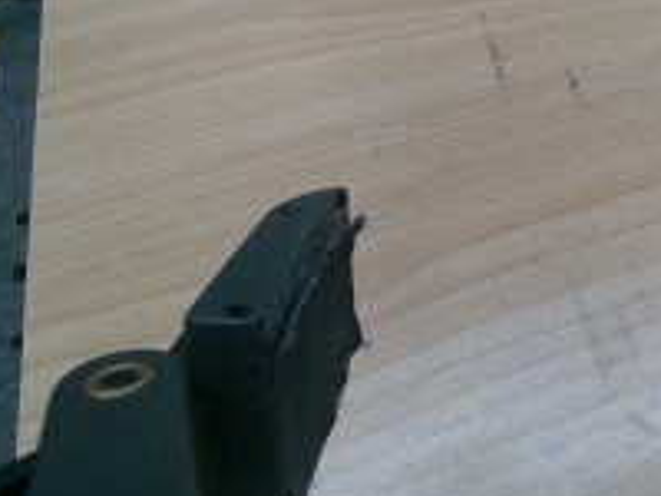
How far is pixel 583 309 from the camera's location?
0.584ft

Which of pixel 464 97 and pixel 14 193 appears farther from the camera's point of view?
pixel 14 193

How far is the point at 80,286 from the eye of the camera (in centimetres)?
22.1

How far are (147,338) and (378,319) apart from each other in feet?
0.20

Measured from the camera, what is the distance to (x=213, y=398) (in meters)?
0.08

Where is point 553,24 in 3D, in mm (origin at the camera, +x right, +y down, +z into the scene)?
(72, -73, 222)

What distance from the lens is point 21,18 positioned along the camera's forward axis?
120.8cm

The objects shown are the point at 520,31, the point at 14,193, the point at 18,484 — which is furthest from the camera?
the point at 14,193

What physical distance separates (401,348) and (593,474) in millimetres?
56

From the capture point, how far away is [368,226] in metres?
0.21

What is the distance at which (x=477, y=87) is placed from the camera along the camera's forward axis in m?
0.22

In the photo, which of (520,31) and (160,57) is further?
(160,57)

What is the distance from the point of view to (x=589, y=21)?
0.22 metres

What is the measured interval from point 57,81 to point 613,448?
213 millimetres

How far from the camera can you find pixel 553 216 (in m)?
0.19

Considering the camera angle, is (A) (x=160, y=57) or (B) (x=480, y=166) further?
(A) (x=160, y=57)

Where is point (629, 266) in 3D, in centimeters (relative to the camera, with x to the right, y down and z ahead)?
(7.9, 0.5, 17.9)

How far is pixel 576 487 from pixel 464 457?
0.088 feet

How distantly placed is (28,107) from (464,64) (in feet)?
3.33

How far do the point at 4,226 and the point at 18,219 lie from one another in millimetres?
17

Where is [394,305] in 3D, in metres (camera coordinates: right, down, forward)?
(0.018, 0.015, 0.193)

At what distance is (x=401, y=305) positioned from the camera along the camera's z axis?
0.19m

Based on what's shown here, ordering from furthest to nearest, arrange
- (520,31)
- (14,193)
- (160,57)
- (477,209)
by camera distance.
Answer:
1. (14,193)
2. (160,57)
3. (520,31)
4. (477,209)
